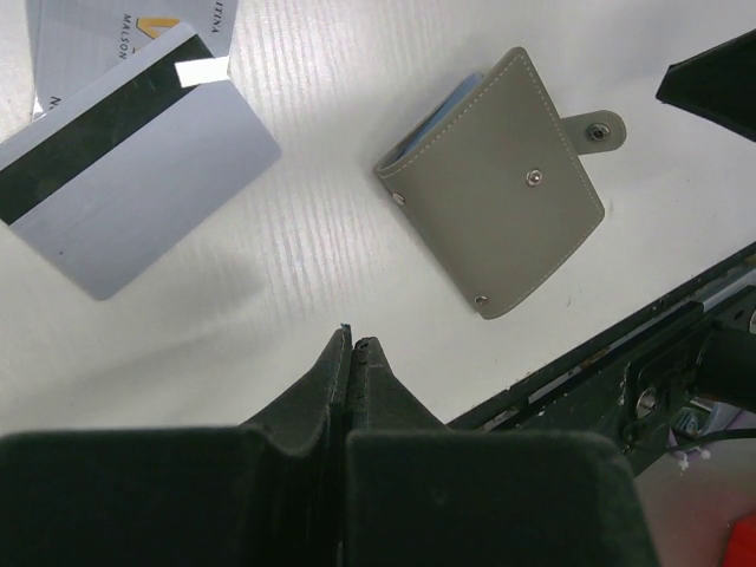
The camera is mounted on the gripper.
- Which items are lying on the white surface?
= Two cards and a small wallet-like holder.
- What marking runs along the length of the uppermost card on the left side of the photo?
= A broad dark stripe runs along the length of the card.
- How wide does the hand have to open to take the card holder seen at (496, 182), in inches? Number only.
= 3.8
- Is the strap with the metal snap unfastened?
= Yes, the strap is unfastened and extends outward.
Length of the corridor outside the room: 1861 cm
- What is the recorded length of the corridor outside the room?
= 1861 cm
